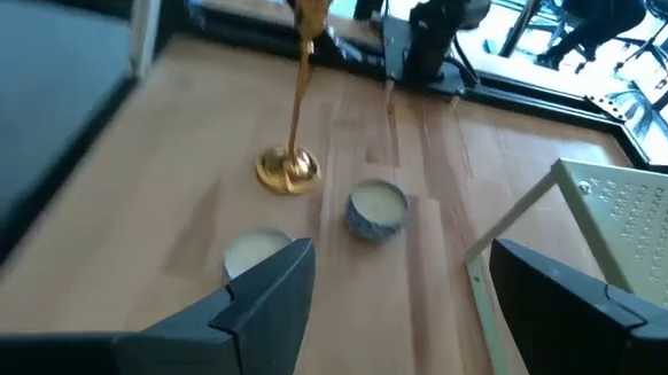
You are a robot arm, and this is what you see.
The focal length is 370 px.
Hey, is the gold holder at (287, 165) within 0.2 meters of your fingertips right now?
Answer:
no
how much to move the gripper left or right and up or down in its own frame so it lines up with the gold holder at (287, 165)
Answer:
left by 0.103 meters / down by 0.058 meters
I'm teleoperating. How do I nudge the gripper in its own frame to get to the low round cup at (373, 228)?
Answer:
left by 0.013 meters / down by 0.101 meters / forward by 0.216 meters
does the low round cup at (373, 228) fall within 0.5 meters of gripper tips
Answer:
yes
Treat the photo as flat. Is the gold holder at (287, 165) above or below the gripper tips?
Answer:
above
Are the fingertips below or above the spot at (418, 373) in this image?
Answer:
above
